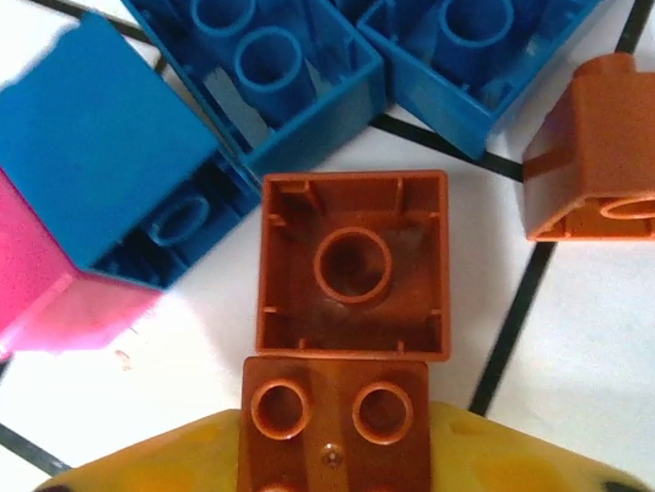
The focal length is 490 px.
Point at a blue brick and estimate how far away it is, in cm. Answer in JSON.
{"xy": [122, 172], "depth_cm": 8.1}
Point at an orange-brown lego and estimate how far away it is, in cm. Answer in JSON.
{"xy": [618, 160], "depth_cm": 7.0}
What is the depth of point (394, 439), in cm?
7.1
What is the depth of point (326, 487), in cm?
7.4
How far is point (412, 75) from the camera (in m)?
0.089
